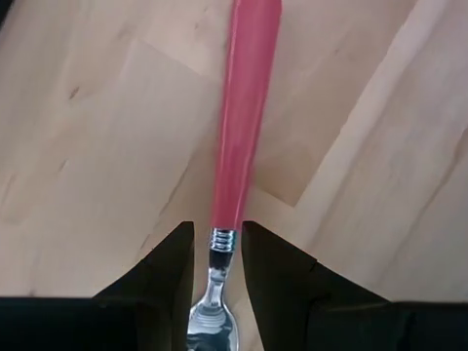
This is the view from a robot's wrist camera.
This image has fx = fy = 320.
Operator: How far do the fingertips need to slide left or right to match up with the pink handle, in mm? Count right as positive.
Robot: 9
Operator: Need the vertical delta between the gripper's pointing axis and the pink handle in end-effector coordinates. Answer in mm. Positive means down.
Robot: -45
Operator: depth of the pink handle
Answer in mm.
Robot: 124
